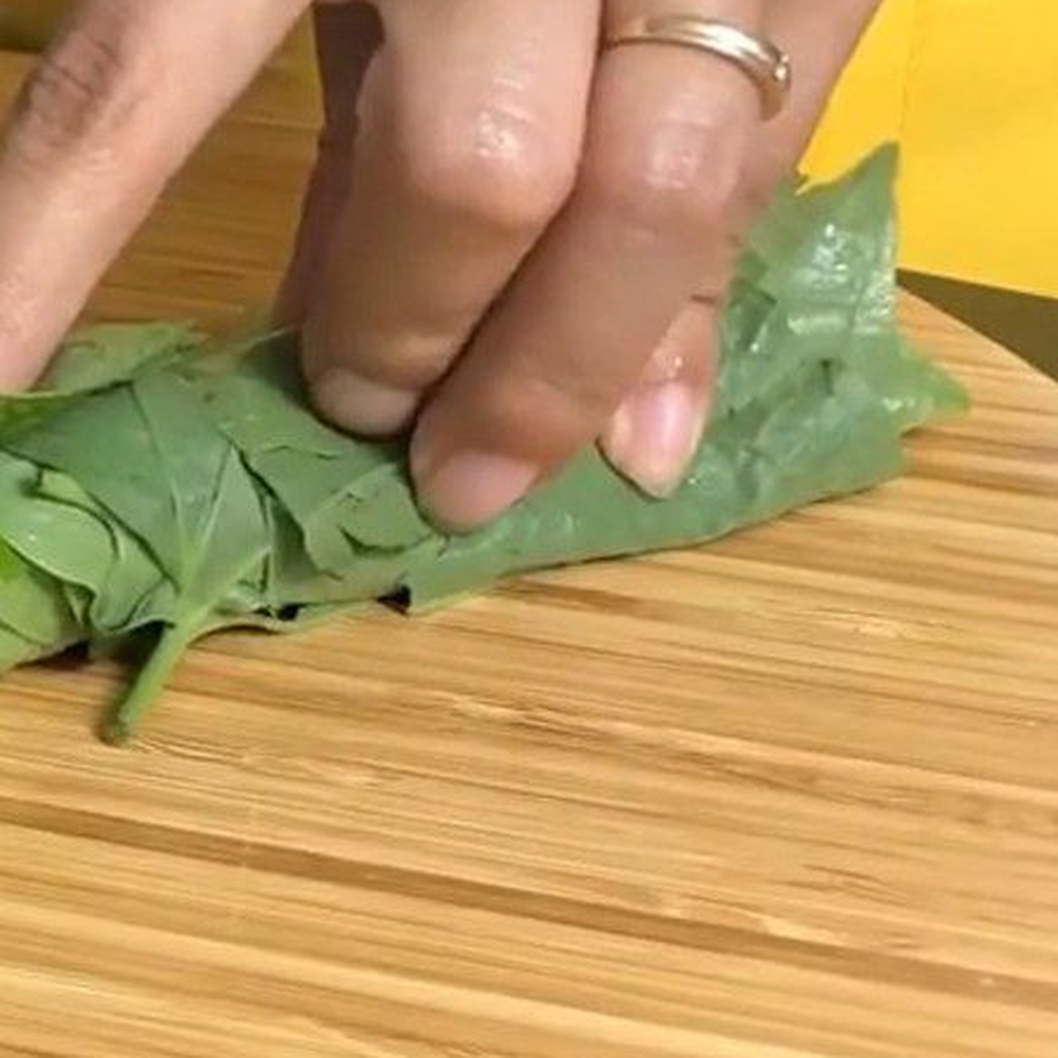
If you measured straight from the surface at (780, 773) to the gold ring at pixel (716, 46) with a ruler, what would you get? around 3.1 inches
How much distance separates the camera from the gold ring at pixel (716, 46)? around 18.2 inches
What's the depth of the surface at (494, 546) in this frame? around 18.9 inches
